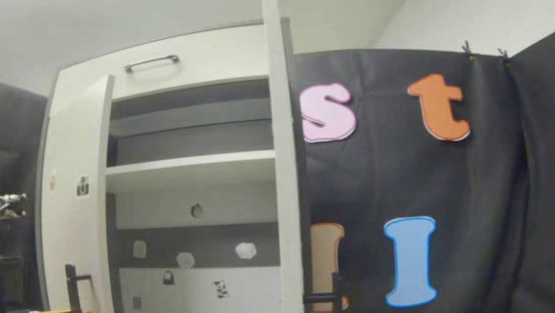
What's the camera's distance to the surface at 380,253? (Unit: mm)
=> Roughly 788 mm.
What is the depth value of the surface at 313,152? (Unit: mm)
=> Roughly 902 mm.
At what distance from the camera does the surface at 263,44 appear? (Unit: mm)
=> Roughly 578 mm.
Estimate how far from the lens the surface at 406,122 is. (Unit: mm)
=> Roughly 894 mm.
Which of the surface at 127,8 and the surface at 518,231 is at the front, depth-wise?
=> The surface at 518,231.
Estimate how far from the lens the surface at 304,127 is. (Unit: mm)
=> Roughly 936 mm.
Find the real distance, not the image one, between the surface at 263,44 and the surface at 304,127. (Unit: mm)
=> Roughly 403 mm.
